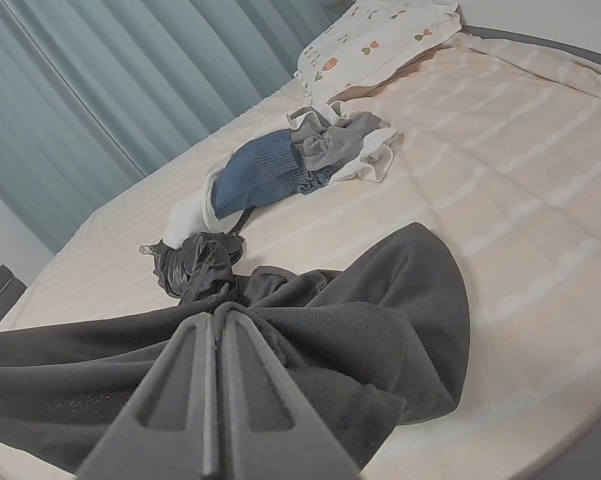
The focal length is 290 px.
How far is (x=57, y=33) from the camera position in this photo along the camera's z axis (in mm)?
1080

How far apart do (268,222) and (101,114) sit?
172.7 centimetres

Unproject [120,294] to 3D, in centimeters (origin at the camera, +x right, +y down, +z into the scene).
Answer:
(-40.7, 14.8, 61.3)

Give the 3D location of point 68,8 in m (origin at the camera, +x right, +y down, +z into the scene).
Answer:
(-1.297, -1.327, 1.000)

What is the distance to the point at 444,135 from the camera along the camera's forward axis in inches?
16.79

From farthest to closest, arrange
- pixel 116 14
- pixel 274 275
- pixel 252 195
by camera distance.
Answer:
pixel 116 14 → pixel 252 195 → pixel 274 275

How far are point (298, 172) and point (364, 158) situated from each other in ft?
0.38

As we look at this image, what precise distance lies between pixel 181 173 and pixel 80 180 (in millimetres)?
1414

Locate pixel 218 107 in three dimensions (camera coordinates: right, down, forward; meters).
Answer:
(-0.457, -0.768, 1.566)

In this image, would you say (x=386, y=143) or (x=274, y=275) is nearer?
(x=274, y=275)

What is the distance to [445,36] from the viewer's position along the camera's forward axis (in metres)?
0.56

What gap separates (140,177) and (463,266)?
6.712 ft

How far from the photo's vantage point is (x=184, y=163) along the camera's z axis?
1.19 meters

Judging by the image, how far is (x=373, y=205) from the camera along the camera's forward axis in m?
0.42

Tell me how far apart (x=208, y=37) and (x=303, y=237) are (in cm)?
143.4

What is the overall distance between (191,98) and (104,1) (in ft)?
2.65

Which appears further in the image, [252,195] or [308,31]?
[308,31]

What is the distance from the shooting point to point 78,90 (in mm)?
1357

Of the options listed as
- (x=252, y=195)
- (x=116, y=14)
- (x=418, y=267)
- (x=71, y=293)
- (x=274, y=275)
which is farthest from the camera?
(x=116, y=14)

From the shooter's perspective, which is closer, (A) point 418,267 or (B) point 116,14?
(A) point 418,267

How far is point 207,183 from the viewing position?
506mm

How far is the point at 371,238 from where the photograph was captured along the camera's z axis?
38.4cm

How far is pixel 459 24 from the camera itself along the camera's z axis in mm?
534
